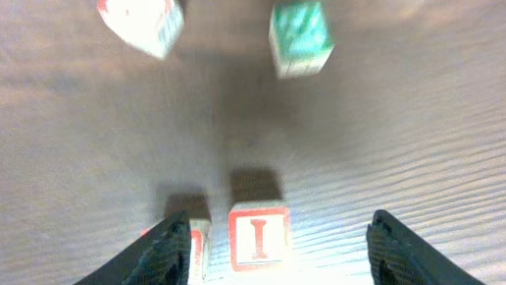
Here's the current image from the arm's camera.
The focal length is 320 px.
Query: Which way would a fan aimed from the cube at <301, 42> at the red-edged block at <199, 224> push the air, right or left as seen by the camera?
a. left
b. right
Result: a. left
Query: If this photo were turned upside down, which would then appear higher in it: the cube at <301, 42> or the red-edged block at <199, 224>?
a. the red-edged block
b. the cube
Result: a. the red-edged block
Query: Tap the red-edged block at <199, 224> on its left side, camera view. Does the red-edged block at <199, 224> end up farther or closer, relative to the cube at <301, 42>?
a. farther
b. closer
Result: b. closer
